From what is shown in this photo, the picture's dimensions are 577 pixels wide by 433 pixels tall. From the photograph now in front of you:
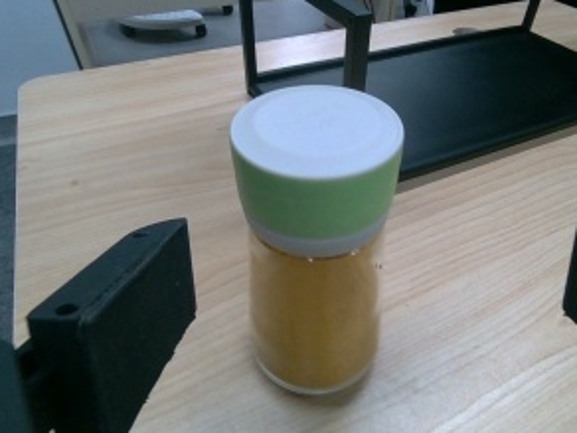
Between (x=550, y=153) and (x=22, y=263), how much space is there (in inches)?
18.08

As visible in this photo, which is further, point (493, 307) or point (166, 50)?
point (166, 50)

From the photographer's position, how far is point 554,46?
1.853ft

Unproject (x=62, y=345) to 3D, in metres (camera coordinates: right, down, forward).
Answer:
(-0.032, 0.018, 0.065)

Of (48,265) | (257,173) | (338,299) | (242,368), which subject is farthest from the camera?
(48,265)

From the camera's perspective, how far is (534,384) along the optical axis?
228mm

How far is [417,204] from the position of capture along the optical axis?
0.348m

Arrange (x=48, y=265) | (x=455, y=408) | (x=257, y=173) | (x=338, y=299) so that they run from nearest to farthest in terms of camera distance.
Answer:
(x=257, y=173), (x=338, y=299), (x=455, y=408), (x=48, y=265)

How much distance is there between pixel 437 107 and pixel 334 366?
1.071ft

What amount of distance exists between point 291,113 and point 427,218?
20.6cm

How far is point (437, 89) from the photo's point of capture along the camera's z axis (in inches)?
18.57

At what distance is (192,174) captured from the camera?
1.284ft

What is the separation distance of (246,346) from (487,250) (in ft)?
0.609

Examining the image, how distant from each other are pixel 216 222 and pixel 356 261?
0.189 m

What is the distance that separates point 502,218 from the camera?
1.080ft

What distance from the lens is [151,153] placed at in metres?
0.422

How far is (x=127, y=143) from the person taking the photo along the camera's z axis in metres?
0.437

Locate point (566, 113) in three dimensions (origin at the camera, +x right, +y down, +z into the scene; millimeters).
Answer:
(292, -108, 421)

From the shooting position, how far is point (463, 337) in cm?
25.4

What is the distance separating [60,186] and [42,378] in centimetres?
36.6

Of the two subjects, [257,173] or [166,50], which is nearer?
[257,173]

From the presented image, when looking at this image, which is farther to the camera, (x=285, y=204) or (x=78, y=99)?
(x=78, y=99)

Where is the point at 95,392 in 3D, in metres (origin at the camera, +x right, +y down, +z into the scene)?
(-0.028, 0.026, 0.066)
